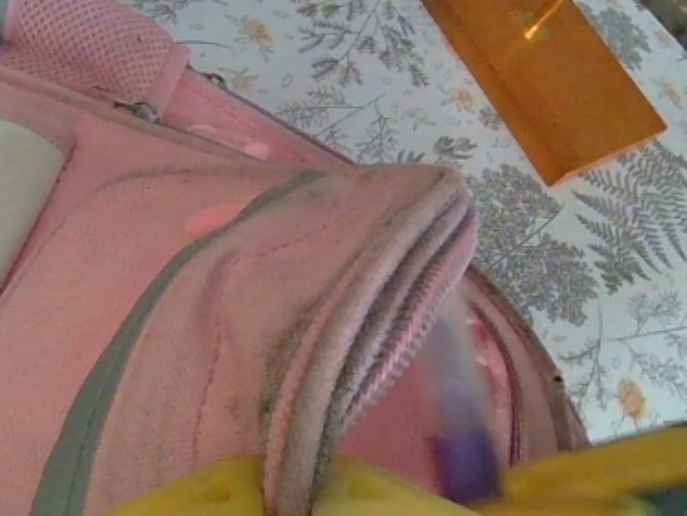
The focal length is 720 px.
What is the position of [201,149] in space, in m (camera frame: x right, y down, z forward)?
(-0.053, -0.040, 0.260)

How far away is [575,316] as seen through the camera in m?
0.43

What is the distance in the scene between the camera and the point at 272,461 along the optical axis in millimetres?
78

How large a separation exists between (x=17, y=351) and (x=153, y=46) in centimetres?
15.1

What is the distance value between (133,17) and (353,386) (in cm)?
26.2

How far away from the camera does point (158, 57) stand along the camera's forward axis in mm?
301

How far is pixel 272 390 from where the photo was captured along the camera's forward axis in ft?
0.29

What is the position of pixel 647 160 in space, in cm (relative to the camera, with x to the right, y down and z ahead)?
(21.3, -6.9, 52.2)

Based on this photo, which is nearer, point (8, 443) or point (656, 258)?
point (8, 443)

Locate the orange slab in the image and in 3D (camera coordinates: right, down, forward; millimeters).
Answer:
[520, 46], at (119, -143, 489)

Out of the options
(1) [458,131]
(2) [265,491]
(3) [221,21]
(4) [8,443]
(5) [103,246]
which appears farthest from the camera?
(1) [458,131]

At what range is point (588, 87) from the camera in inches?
19.72

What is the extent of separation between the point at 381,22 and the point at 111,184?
279mm

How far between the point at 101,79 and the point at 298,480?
0.854 ft

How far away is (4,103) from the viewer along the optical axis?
0.24 metres

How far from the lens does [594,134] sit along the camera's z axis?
48.1 cm

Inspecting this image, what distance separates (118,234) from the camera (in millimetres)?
229

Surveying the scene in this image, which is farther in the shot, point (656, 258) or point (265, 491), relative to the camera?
point (656, 258)

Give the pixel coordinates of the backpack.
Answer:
(146, 322)
